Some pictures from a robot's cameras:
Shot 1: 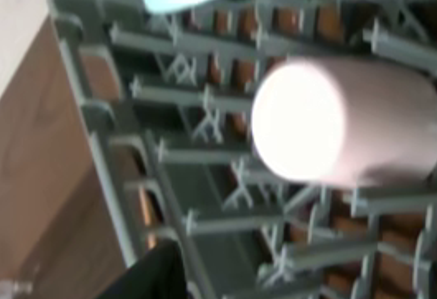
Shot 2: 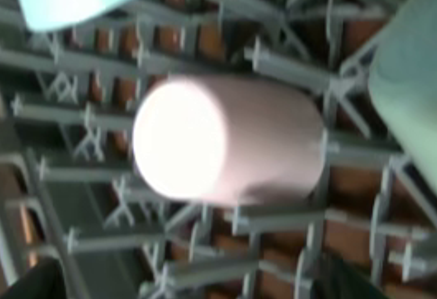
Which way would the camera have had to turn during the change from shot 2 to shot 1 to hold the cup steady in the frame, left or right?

right

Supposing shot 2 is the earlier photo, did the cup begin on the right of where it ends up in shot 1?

no

